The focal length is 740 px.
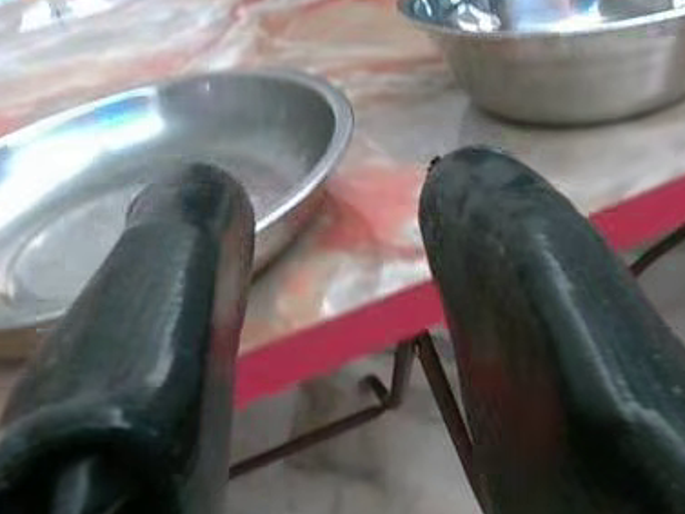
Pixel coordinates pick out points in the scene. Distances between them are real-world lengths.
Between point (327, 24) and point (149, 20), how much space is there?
9.01 inches

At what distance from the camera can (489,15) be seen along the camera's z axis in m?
0.325

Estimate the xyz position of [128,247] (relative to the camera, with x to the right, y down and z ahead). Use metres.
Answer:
(-0.022, -0.001, 0.073)

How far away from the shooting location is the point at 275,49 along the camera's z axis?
500mm

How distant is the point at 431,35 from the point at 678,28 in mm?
89

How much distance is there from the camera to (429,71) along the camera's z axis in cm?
37.5

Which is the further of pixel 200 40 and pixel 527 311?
pixel 200 40

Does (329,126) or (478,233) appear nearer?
(478,233)

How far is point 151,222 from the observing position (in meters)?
0.076

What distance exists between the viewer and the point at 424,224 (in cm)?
10.3

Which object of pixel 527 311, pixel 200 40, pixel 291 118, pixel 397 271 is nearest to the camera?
pixel 527 311

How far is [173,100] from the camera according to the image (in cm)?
33.5

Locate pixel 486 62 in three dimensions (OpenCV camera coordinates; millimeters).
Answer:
(55, -75, 285)

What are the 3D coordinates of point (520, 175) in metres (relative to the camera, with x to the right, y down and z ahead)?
(0.020, -0.009, 0.084)

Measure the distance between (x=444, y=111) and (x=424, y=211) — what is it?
23.2 centimetres

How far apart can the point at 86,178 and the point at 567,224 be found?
282 mm

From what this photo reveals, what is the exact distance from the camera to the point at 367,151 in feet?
1.001

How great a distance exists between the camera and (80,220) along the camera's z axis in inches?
11.43

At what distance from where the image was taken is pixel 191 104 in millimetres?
332

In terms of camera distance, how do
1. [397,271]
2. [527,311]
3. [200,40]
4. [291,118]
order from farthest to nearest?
[200,40], [291,118], [397,271], [527,311]

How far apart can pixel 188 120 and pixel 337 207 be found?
9.8cm

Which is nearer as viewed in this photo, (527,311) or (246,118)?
(527,311)
